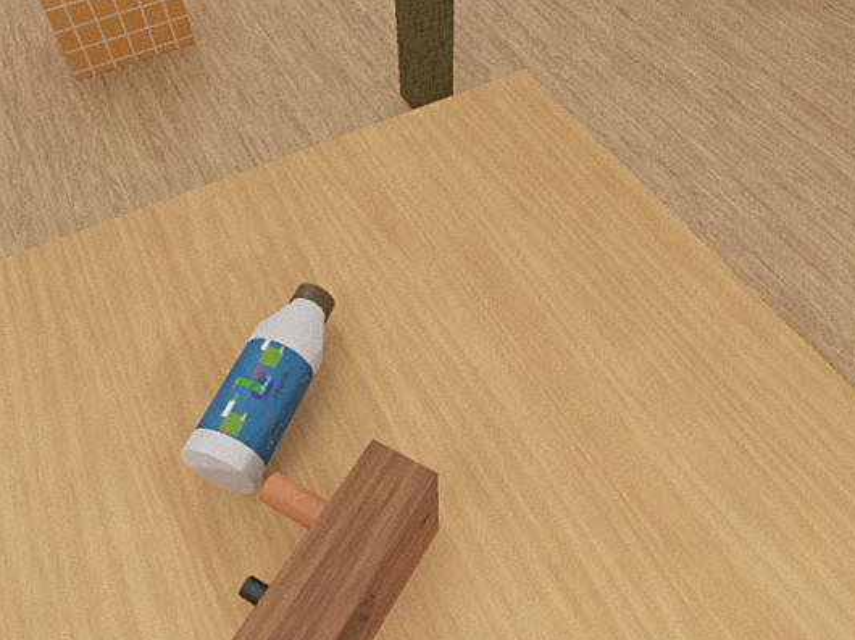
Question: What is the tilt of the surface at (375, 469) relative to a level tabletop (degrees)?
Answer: 0

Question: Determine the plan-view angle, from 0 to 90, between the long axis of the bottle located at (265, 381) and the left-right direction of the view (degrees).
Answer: 70

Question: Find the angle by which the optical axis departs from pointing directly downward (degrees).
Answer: 37

